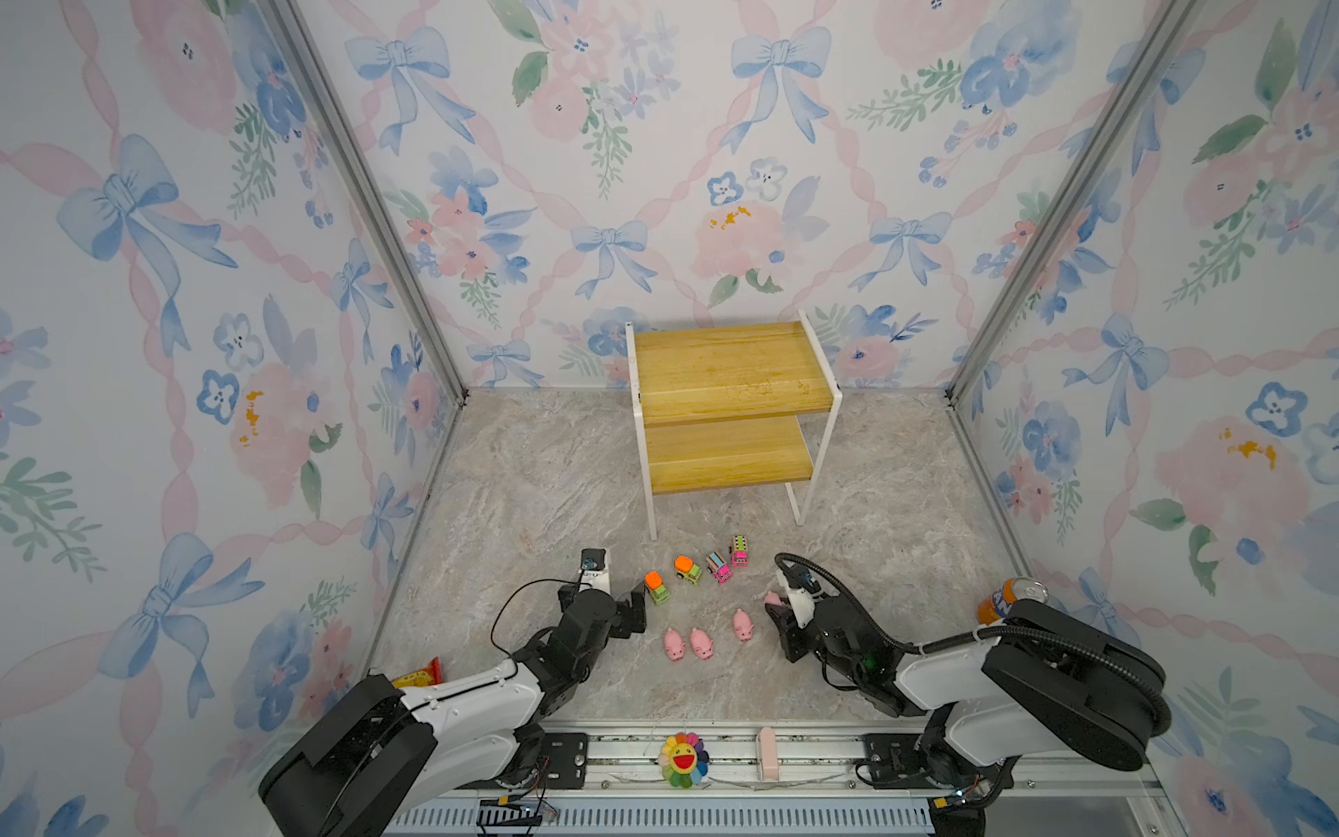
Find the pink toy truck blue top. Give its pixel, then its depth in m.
(715, 563), 0.922 m
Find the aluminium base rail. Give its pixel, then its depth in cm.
(853, 781), 73.6 cm
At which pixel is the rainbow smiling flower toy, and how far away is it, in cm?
(684, 758), 75.1 cm
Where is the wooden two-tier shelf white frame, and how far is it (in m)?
(710, 398), 0.761 m
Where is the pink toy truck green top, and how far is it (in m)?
(740, 554), 0.933 m
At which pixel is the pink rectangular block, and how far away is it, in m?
(770, 770), 0.732 m
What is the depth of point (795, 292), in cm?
105.5
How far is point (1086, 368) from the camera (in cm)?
87.6
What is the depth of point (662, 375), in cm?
78.5
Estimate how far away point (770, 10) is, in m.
0.719
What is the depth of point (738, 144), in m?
0.851
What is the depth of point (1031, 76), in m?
0.768
